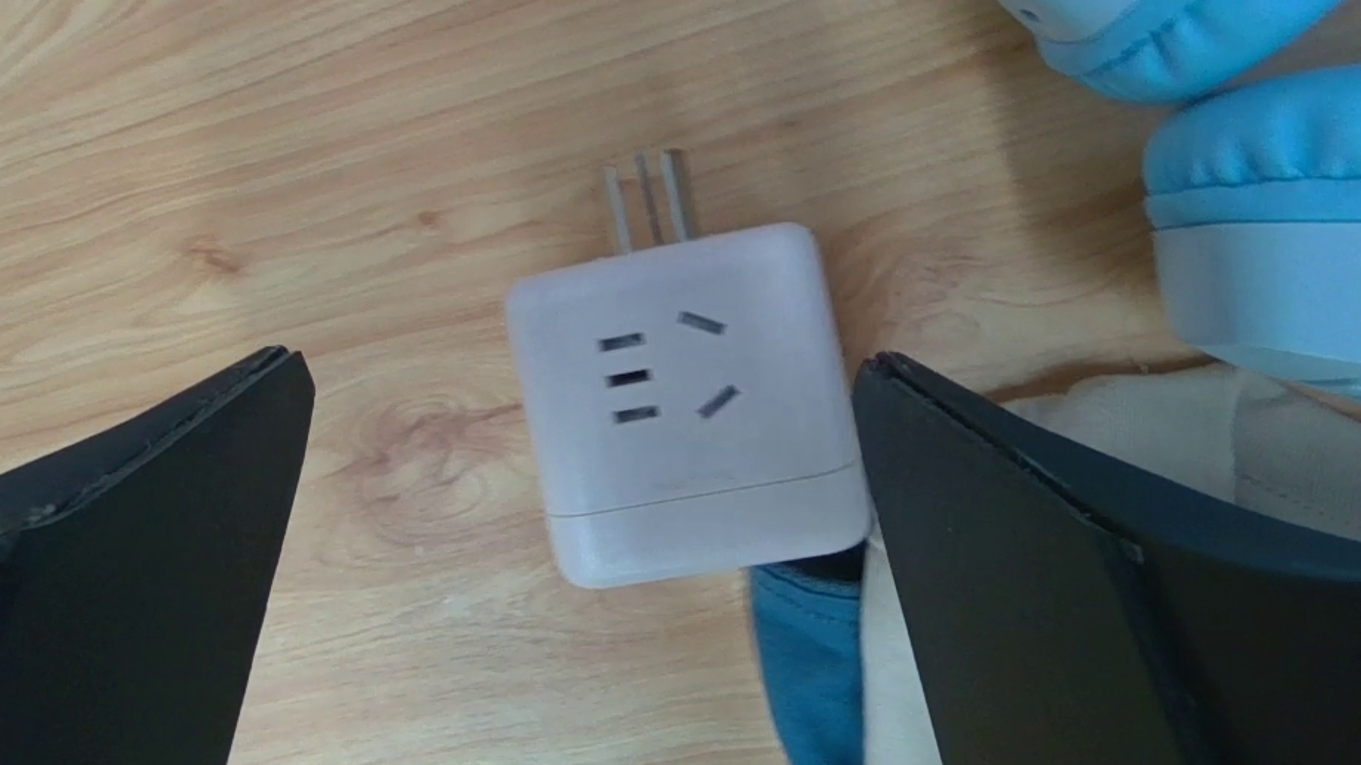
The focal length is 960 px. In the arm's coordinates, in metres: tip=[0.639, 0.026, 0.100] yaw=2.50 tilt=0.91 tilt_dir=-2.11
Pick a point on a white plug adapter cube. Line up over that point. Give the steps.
White plug adapter cube: at (689, 397)
Spot straight below the gripper: (592, 360)
Offset right in the picture ~ 0.016 m
Offset up in the picture ~ -0.007 m
Picture right, in the arm's axes = (cos(yaw), sin(yaw)) = (cos(2.50), sin(2.50)) = (-0.801, 0.598)
Picture up, in the arm's axes = (-sin(yaw), cos(yaw)) = (-0.598, -0.801)
Move = offset right * picture right + offset up * picture up = 0.016 * (-0.801, 0.598) + (-0.007) * (-0.598, -0.801) = (-0.009, 0.015) m
Target = tip + move = (0.639, 0.026) + (-0.009, 0.015) = (0.630, 0.041) m
Length of the move = sqrt((-0.009)**2 + 0.015**2) = 0.017 m
Lined up before moving (within 0.02 m)? 0.017 < 0.02, so yes
